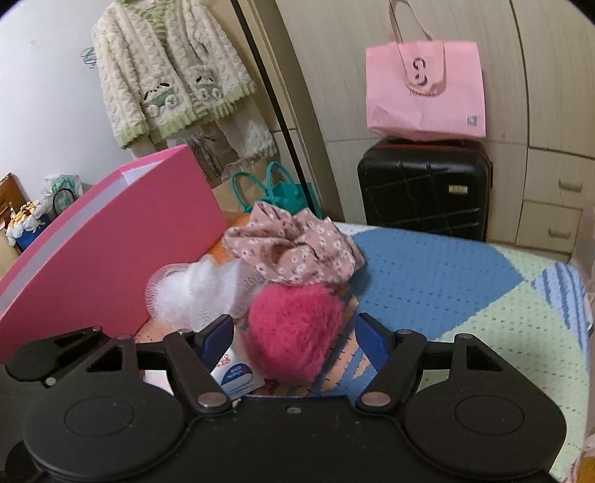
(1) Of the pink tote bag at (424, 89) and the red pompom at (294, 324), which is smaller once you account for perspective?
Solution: the red pompom
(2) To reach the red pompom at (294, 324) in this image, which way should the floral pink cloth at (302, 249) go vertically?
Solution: down
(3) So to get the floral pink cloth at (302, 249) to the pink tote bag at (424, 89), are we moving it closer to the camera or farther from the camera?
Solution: farther
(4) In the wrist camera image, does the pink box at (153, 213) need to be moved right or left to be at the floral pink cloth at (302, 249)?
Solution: right
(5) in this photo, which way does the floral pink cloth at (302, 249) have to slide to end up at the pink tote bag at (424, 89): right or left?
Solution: right
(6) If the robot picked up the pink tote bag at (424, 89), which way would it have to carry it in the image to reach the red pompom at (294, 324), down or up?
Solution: down
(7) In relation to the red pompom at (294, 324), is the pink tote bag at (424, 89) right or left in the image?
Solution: right
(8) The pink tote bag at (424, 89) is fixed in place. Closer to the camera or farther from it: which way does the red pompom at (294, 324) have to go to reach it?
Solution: farther
